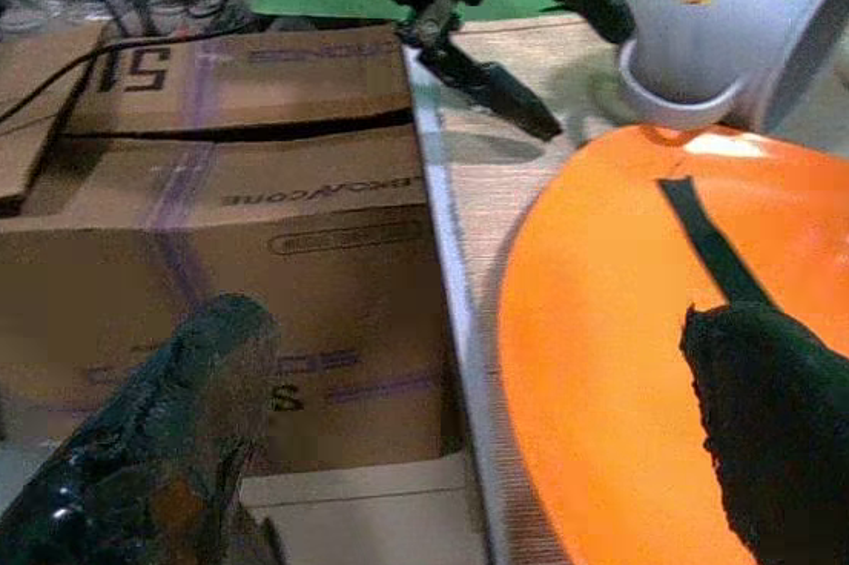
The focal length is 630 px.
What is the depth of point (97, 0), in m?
0.940
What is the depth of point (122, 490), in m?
0.060
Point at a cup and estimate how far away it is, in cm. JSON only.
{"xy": [742, 11], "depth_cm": 25.0}
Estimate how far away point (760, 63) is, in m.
0.250
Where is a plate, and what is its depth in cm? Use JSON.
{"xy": [605, 274], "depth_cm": 23.9}
